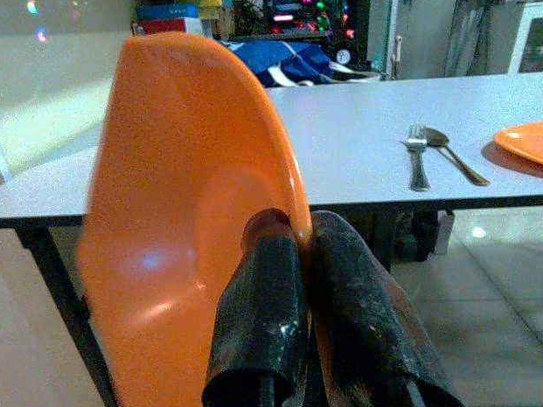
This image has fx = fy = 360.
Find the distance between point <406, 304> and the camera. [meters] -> 0.063
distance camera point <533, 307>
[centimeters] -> 110.3
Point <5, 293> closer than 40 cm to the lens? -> Nope.
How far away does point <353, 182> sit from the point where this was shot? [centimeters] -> 42.9
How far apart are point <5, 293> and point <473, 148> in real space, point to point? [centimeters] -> 80.9
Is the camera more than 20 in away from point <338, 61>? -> Yep.
